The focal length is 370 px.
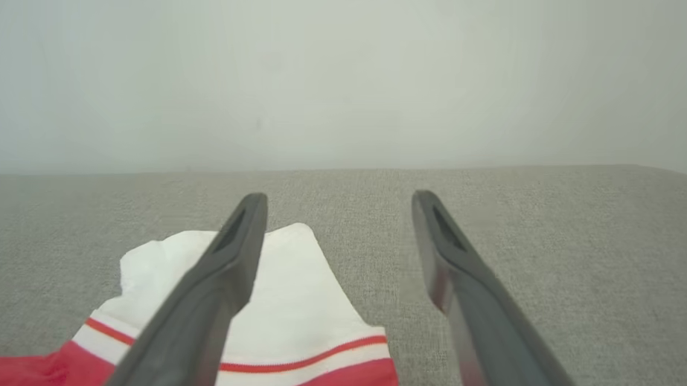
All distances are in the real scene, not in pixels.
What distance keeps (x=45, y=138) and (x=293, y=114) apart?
1.240 feet

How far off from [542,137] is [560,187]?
16.6 cm

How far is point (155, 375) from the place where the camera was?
59 millimetres

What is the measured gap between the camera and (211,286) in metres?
0.08

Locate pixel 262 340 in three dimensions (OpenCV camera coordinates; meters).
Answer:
(-0.043, 0.078, 0.194)

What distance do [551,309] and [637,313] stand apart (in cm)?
4.8

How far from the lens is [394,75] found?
1.462 ft

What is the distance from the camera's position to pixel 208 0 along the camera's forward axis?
42.5 cm

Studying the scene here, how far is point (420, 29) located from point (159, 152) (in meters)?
0.40

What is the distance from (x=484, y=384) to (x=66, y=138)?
0.65 metres

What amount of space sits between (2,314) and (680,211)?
1.624 feet

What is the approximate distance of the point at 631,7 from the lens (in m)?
0.38

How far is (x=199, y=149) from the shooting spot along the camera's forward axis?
0.52 m

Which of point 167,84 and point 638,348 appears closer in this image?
point 638,348

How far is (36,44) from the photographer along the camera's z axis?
471mm

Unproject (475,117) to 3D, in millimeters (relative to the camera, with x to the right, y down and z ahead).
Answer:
(169, -96, 460)

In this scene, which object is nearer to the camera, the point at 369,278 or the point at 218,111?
the point at 369,278

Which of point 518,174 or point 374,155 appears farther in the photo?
point 374,155

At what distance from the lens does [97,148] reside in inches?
21.15

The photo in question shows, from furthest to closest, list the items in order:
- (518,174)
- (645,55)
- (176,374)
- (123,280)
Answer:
1. (645,55)
2. (518,174)
3. (123,280)
4. (176,374)

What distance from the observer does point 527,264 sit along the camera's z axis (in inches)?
9.19

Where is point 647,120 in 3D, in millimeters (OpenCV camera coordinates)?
(380, -91, 436)

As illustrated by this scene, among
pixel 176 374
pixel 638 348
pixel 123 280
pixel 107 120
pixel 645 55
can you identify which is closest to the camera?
pixel 176 374
